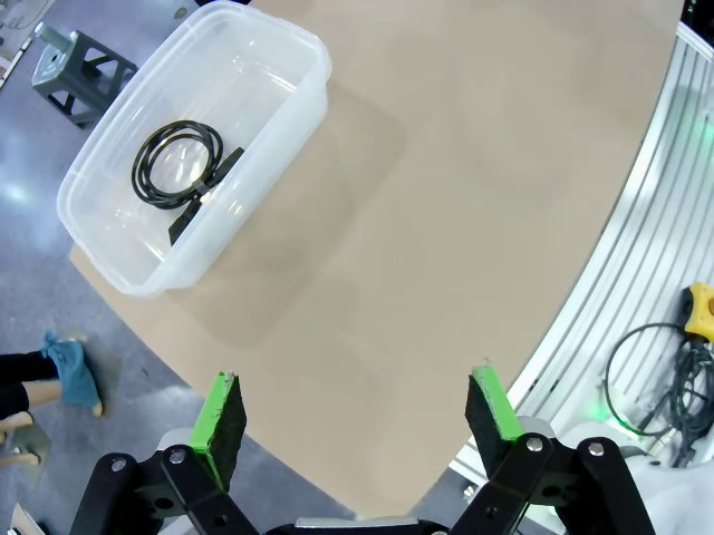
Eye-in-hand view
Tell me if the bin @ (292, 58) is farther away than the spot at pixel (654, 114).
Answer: No
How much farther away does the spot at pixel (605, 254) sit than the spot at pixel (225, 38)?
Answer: ~10.9 cm
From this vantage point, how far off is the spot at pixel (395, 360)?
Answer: ~43.5 cm
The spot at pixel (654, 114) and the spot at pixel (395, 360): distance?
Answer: ~65.9 cm
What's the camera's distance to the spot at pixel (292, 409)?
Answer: ~44.3 cm
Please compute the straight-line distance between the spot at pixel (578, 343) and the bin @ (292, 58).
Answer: ~56.0 cm
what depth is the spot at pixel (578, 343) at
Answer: ~54.6 cm
